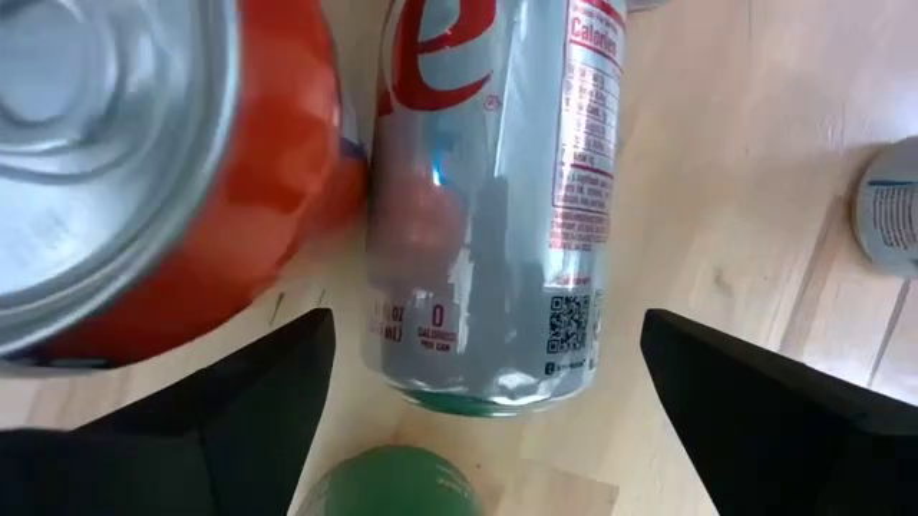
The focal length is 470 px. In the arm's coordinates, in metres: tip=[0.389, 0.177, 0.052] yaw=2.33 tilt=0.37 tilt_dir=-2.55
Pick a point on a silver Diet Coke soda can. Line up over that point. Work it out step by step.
Silver Diet Coke soda can: pixel (489, 215)
Where the gripper would land: (501, 334)
Gap right in the picture ≈ -0.004 m
Gap up in the picture ≈ 0.027 m
Picture right, in the arm's axes = (cos(yaw), sin(yaw)) = (cos(2.33), sin(2.33)) = (-0.688, 0.725)
Picture up, in the arm's axes = (-sin(yaw), cos(yaw)) = (-0.725, -0.688)
Move = gap right × picture right + gap up × picture up = -0.004 × (-0.688, 0.725) + 0.027 × (-0.725, -0.688) = (-0.017, -0.021) m
Target = tip + move = (0.389, 0.177) + (-0.017, -0.021) = (0.372, 0.156) m
Distance to move = √((-0.017)² + (-0.021)²) = 0.027 m
Lined up already (within 0.02 m)? 0.027 ≥ 0.02, so no
